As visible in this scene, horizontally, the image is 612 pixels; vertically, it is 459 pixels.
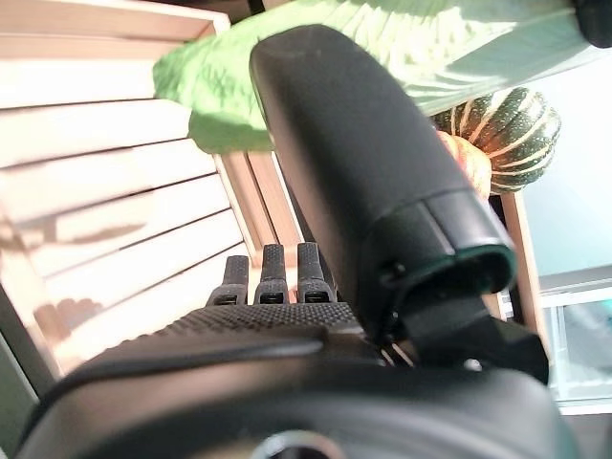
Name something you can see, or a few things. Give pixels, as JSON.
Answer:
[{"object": "green leaf", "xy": [229, 86]}]

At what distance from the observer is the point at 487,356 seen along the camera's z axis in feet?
0.17
